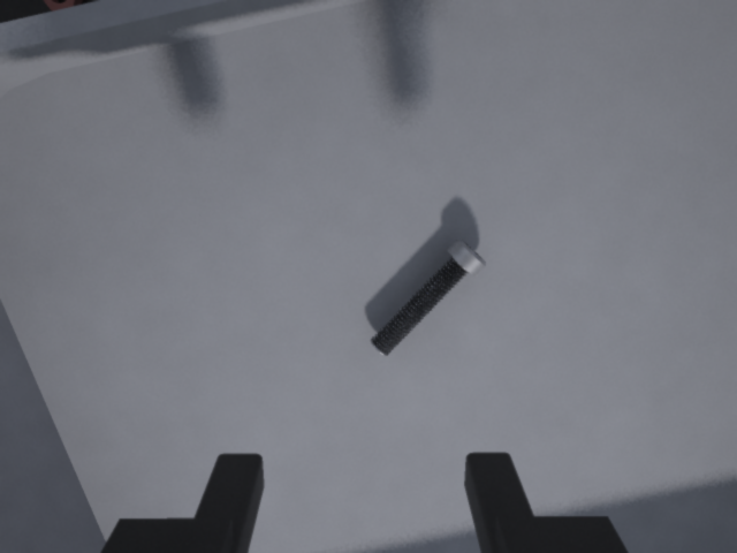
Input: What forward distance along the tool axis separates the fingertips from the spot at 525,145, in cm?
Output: ~6.7 cm
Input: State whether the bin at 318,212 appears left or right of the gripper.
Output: left
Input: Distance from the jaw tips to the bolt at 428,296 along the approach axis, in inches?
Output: ~2.2 in
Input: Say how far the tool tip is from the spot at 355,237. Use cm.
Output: ~7.6 cm
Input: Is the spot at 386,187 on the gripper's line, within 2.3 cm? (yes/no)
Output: no
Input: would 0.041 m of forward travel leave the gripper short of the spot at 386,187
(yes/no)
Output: yes
